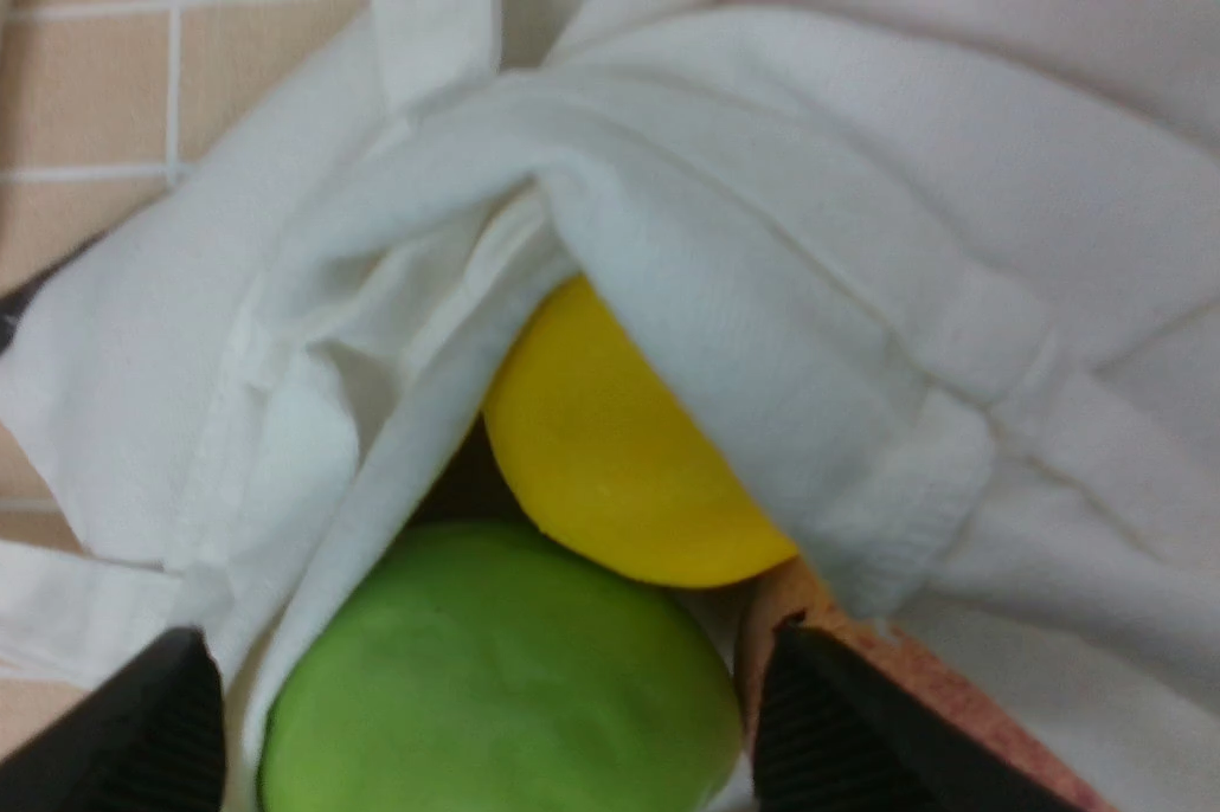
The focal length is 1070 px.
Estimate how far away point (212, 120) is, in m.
0.24
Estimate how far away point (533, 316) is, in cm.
17.0
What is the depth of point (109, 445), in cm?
22.3
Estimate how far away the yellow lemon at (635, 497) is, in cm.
16.7
